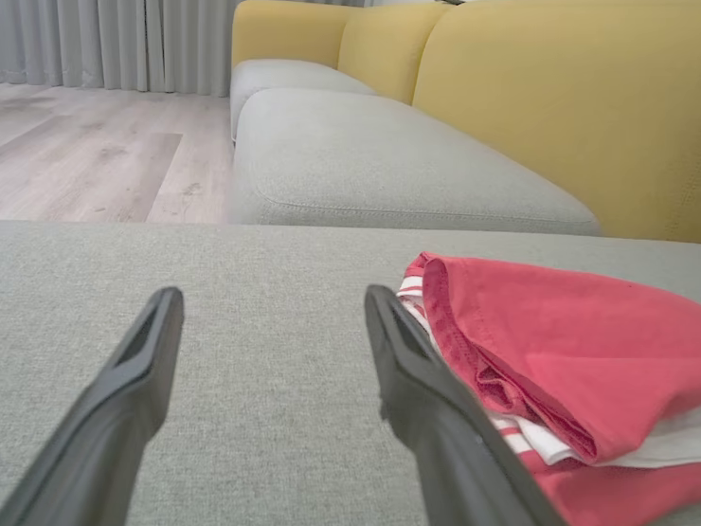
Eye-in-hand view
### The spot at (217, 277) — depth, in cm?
32.7cm

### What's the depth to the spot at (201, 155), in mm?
1929mm

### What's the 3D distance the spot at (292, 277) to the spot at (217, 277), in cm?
5.5cm

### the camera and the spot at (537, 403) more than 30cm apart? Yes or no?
No

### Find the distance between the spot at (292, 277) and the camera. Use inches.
13.5in

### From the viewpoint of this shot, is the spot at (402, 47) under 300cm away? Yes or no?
Yes

